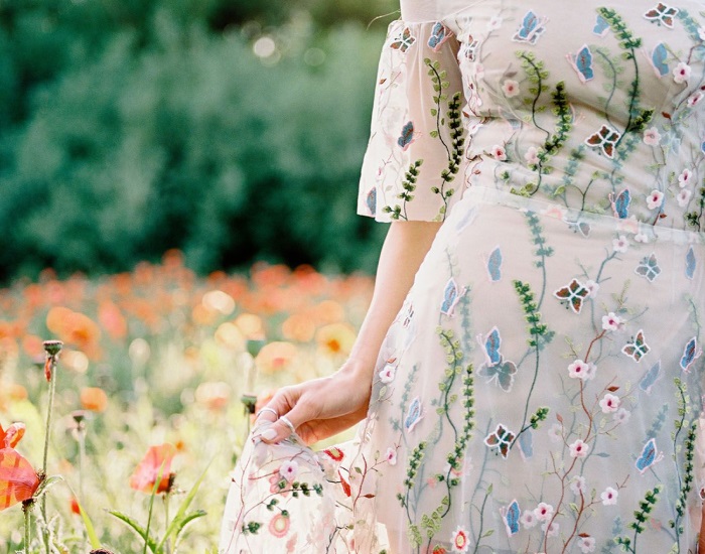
the bell sleeve at pixel (414, 127) end-to-end length	24cm
the wildflower at pixel (153, 470) length estimate	7cm
the wildflower at pixel (153, 470) breadth	5cm
